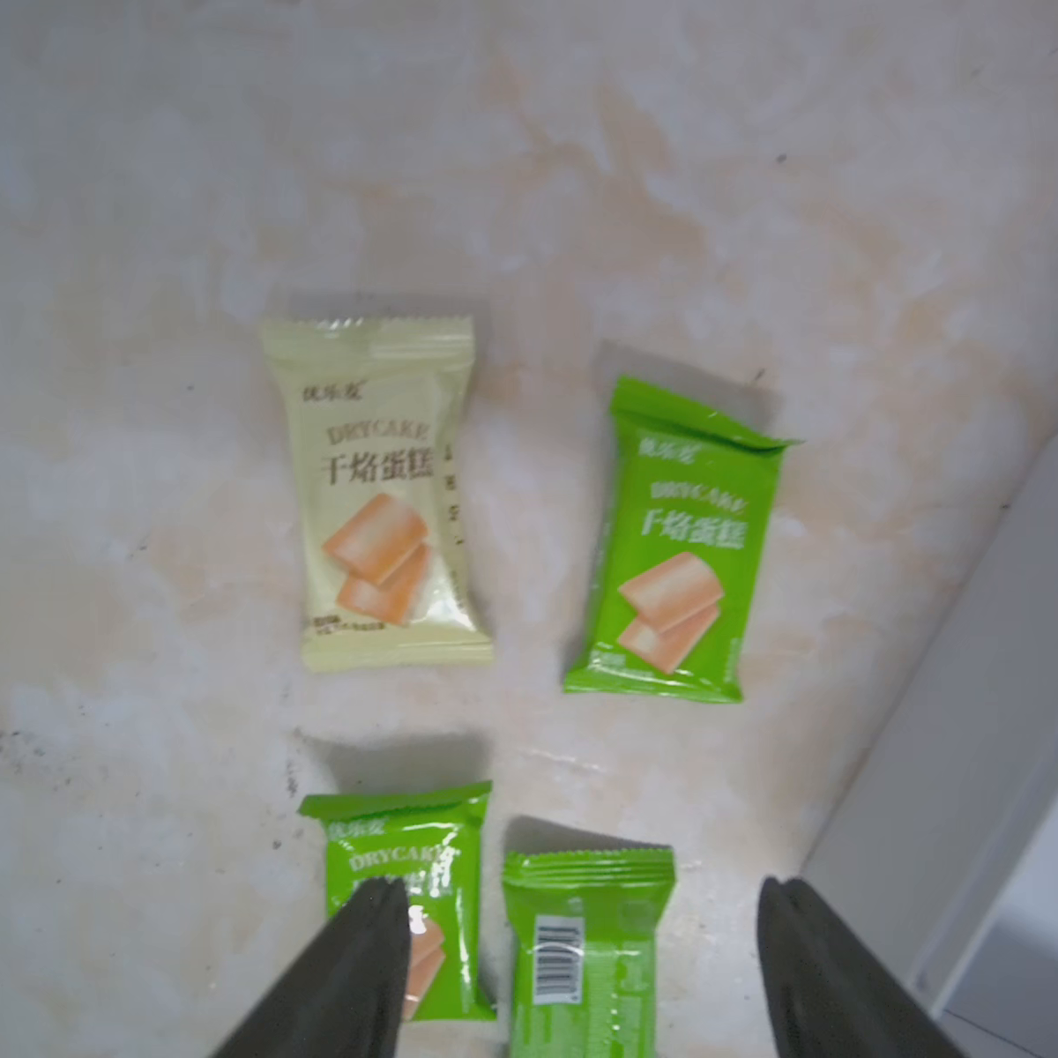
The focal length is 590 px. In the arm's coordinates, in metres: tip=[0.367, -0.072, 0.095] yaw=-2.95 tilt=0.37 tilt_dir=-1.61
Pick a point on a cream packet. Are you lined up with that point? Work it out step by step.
Cream packet: pixel (383, 499)
Where the gripper would land: (536, 694)
Error right in the picture ≈ -0.040 m
Error up in the picture ≈ 0.056 m
Picture right, in the arm's axes = (cos(yaw), sin(yaw)) = (cos(-2.95), sin(-2.95)) = (-0.982, -0.190)
Picture up, in the arm's axes = (-sin(yaw), cos(yaw)) = (0.190, -0.982)
Move = error right · picture right + error up · picture up = -0.040 · (-0.982, -0.190) + 0.056 · (0.190, -0.982) = (0.050, -0.047) m
Goal = tip + move = (0.367, -0.072) + (0.050, -0.047) = (0.417, -0.119) m
Distance to move = √(0.050² + (-0.047)²) = 0.069 m
Lined up (within 0.02 m)? 0.069 ≥ 0.02, so no
